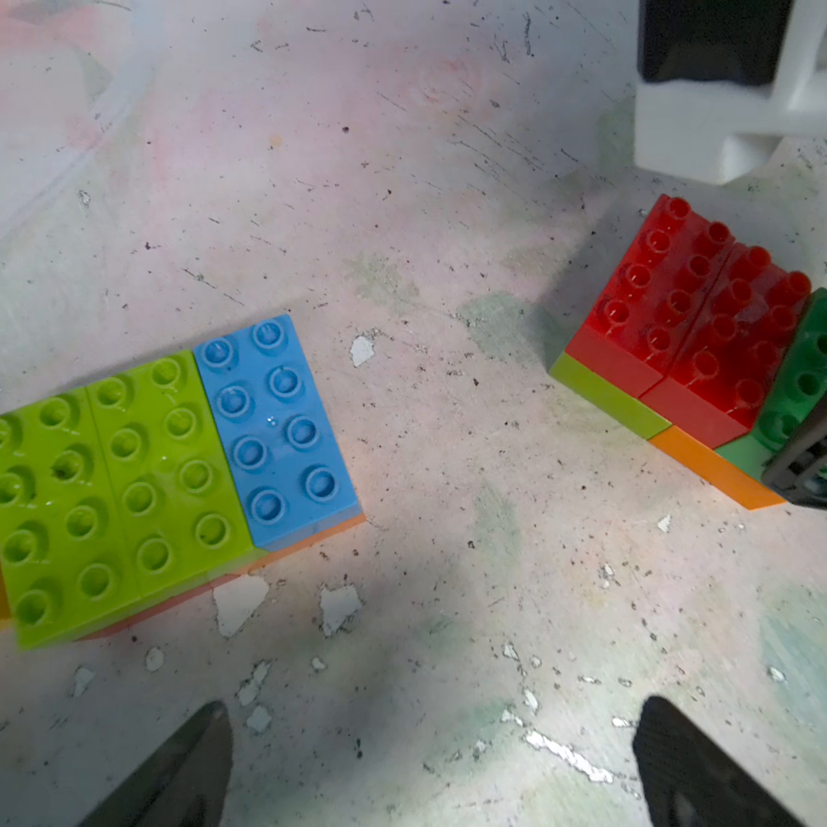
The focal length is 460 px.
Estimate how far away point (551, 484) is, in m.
0.180
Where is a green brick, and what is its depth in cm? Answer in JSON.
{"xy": [570, 371], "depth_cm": 18.1}
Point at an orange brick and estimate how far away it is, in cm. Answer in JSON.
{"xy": [672, 440], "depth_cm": 17.7}
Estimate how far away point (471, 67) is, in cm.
22.8
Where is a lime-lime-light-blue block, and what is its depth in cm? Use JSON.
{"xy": [277, 435], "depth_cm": 13.9}
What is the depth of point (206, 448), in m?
0.137
